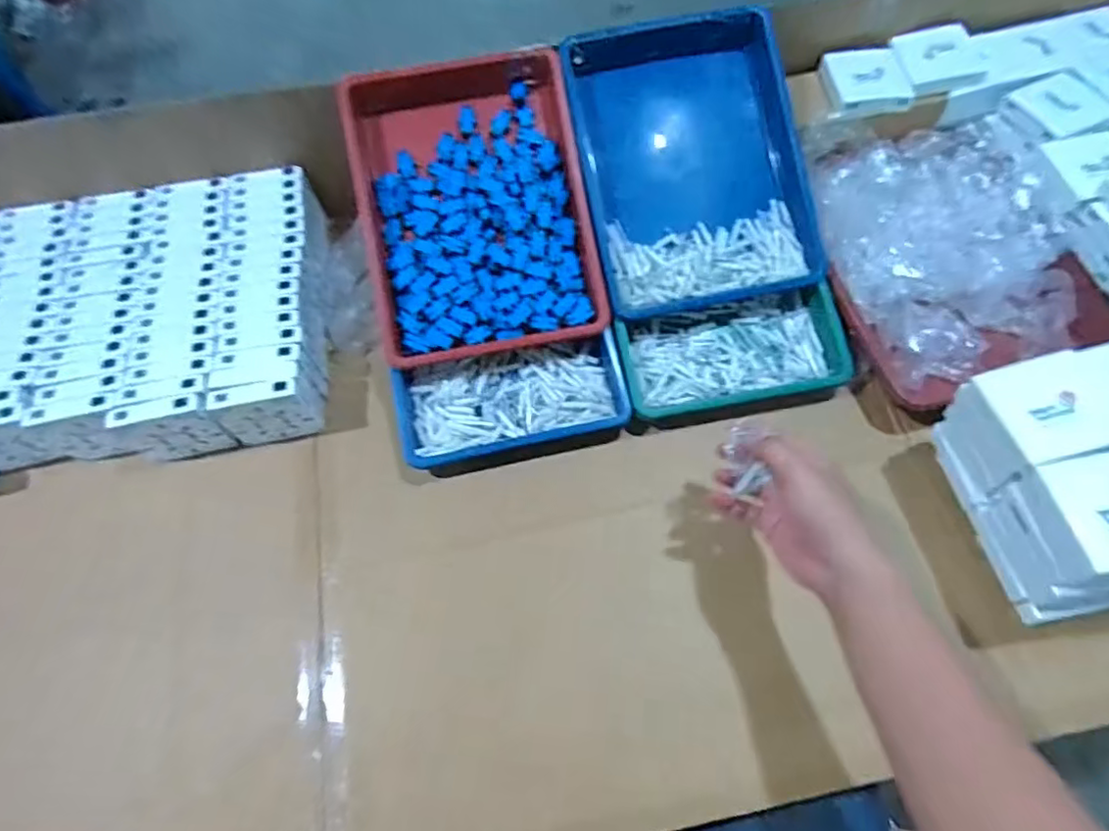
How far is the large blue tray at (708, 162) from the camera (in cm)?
67.9
